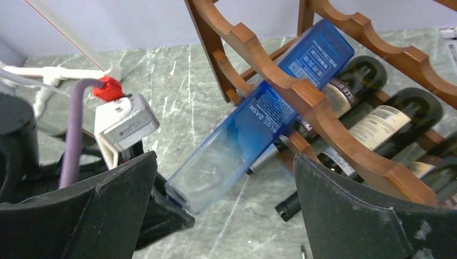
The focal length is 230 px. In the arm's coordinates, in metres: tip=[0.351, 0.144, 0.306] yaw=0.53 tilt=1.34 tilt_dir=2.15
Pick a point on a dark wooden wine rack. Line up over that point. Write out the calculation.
Dark wooden wine rack: at (386, 175)
Spot straight below the gripper: (263, 214)
Error right in the picture ≈ 0.106 m
Error up in the picture ≈ -0.007 m (measured parallel to the ground, though from here the point appears above the landing spot)
Picture right, in the arm's axes = (cos(yaw), sin(yaw)) = (cos(0.53), sin(0.53)) = (0.863, 0.506)
Picture up, in the arm's axes = (-sin(yaw), cos(yaw)) = (-0.506, 0.863)
Move = error right × picture right + error up × picture up = 0.106 × (0.863, 0.506) + (-0.007) × (-0.506, 0.863) = (0.095, 0.048) m
Target = tip + move = (0.351, 0.144) + (0.095, 0.048) = (0.446, 0.192) m
Length of the move = √(0.095² + 0.048²) = 0.106 m
Already lined up (within 0.02 m)? 0.106 ≥ 0.02, so no
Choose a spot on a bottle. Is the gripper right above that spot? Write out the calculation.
Bottle: at (360, 80)
Spot straight below the gripper: (263, 214)
Error right in the picture ≈ 0.181 m
Error up in the picture ≈ 0.199 m
Picture right, in the arm's axes = (cos(yaw), sin(yaw)) = (cos(0.53), sin(0.53)) = (0.863, 0.506)
Picture up, in the arm's axes = (-sin(yaw), cos(yaw)) = (-0.506, 0.863)
Move = error right × picture right + error up × picture up = 0.181 × (0.863, 0.506) + 0.199 × (-0.506, 0.863) = (0.056, 0.263) m
Target = tip + move = (0.351, 0.144) + (0.056, 0.263) = (0.407, 0.407) m
Length of the move = √(0.056² + 0.263²) = 0.269 m
Lined up (within 0.02 m)? 0.269 ≥ 0.02, so no
